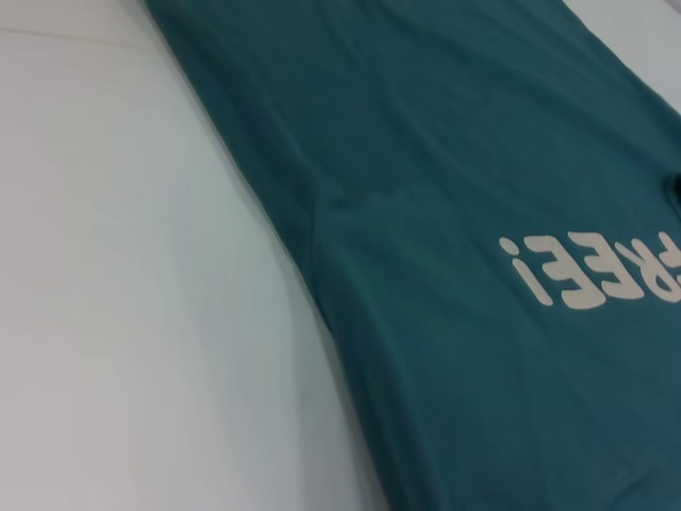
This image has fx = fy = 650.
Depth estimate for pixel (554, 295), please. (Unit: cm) The camera is 35.8cm from pixel (554, 295).
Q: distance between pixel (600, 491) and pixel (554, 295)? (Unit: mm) Approximately 116mm.
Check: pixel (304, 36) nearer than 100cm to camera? yes
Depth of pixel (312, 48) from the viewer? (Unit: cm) That's 43.8cm.
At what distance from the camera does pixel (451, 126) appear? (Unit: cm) It's about 44.3cm away.
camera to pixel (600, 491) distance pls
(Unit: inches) 10.7in, roughly.
